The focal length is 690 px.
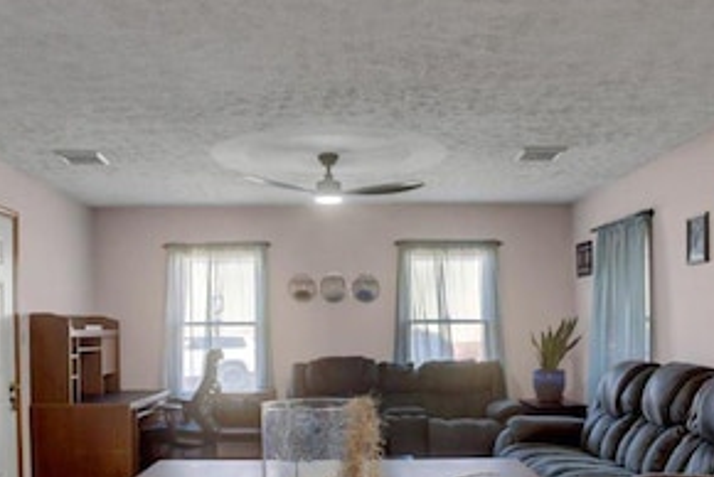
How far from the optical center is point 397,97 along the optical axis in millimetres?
3469

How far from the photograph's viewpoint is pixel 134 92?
3368 mm

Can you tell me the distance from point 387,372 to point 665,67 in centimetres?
360

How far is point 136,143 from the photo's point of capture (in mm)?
4228

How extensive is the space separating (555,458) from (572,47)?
7.79ft

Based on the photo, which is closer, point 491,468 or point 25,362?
point 491,468

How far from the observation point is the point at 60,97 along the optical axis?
3440 millimetres

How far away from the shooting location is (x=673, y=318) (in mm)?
4548

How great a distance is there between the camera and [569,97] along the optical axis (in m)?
3.57

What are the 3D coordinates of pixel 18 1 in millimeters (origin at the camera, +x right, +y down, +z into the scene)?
(-1168, -796, 2504)

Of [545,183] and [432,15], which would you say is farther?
[545,183]

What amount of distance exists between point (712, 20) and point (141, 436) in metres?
4.41

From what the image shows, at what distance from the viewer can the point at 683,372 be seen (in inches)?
151

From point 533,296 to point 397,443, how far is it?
1992 mm

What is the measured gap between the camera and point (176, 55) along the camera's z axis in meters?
2.96

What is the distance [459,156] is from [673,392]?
6.41ft

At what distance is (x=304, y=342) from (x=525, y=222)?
2337mm

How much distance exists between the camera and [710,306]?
13.5 feet

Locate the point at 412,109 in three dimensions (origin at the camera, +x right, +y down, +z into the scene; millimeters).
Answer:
(277, -627, 3651)

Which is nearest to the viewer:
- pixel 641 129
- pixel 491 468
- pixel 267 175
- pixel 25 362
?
pixel 491 468

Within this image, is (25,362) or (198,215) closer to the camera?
(25,362)

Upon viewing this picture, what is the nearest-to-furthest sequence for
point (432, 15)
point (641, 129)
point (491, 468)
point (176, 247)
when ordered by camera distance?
point (491, 468) < point (432, 15) < point (641, 129) < point (176, 247)

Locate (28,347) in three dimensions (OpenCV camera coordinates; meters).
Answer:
(-2.40, 0.82, 4.92)
